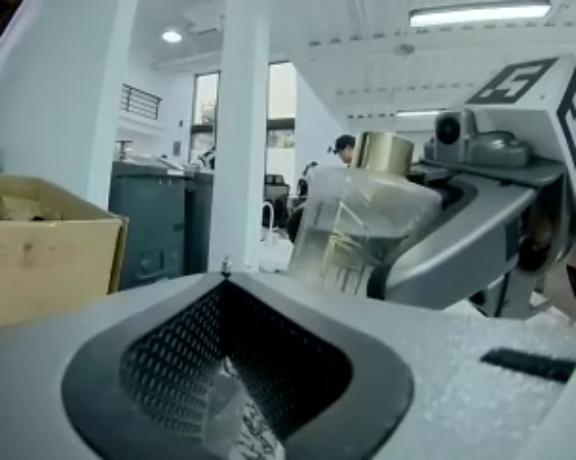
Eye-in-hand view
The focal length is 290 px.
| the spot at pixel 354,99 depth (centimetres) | 468 |
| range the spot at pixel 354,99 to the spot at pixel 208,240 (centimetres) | 402 |
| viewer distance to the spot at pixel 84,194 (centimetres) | 88 |
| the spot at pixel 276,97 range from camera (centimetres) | 470 |
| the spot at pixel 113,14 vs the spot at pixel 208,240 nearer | spot at pixel 113,14 |
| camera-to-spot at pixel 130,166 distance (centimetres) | 117 |
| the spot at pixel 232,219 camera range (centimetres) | 168 |
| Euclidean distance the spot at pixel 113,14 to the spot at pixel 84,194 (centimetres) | 75 |
